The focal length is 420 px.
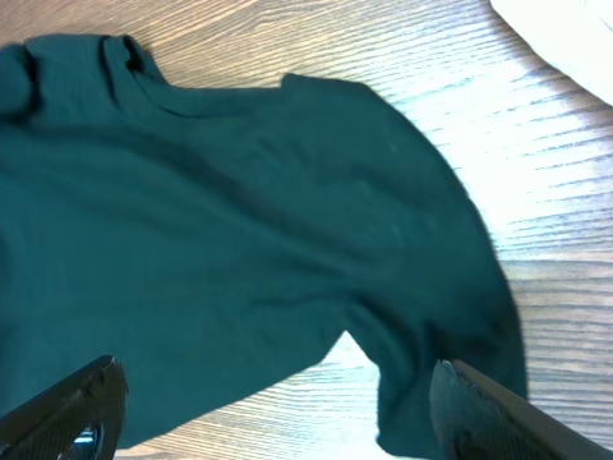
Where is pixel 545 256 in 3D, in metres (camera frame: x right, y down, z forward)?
(0.147, 0.016, 0.266)

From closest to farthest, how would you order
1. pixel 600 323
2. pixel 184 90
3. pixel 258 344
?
1. pixel 600 323
2. pixel 258 344
3. pixel 184 90

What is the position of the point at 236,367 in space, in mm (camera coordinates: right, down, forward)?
(-58, 114, 342)

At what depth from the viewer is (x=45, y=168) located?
41.7cm

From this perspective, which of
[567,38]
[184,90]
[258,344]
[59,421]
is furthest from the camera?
[184,90]

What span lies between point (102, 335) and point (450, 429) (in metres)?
0.391

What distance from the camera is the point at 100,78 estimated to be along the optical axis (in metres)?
0.380

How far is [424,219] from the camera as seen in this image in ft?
0.948

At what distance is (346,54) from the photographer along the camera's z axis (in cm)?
31.2

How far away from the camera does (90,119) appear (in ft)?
1.306

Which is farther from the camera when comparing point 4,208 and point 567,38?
point 4,208

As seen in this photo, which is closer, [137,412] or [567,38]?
[567,38]

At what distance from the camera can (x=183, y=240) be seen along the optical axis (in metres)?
0.360

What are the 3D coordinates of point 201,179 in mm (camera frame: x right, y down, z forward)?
(-92, -44, 353)

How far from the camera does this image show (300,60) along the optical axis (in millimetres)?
326

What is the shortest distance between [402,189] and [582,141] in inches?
4.25

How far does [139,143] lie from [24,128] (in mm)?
162

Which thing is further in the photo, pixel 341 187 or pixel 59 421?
pixel 341 187

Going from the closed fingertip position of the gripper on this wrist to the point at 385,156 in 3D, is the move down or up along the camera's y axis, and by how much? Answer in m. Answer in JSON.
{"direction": "up", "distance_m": 0.086}

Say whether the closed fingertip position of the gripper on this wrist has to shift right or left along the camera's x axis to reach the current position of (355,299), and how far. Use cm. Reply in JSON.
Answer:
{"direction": "right", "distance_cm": 4.2}

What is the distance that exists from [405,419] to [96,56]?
408mm

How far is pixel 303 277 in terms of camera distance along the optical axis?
1.049ft

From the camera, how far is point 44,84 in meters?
0.409

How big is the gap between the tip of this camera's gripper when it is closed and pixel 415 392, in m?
0.221

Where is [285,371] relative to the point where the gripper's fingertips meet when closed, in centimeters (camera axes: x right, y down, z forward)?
(-1.0, 7.7, 23.2)

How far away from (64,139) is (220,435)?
324mm

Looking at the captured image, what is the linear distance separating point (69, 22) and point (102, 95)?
0.116 m
